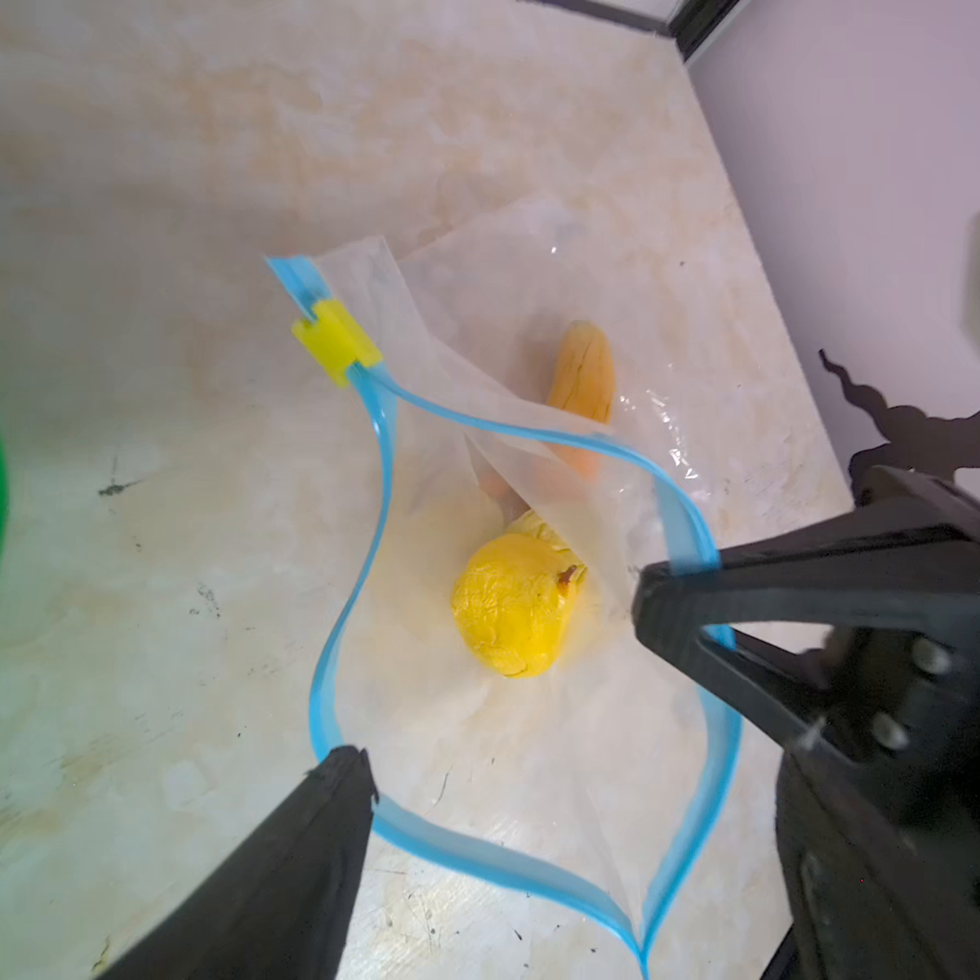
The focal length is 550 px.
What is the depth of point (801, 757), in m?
0.088
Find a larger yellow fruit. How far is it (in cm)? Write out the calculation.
Location: (518, 586)
Edge pixels: (474, 553), (562, 641)
Span in the image = sqrt((562 - 474)^2 + (641 - 553)^2) = 124 px
True span: about 5.2 cm
Depth = focal length * true span / span in the image = 550 * 5.2 / 124 = 23.1 cm
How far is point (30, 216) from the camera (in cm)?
23.7
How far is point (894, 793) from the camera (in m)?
0.131
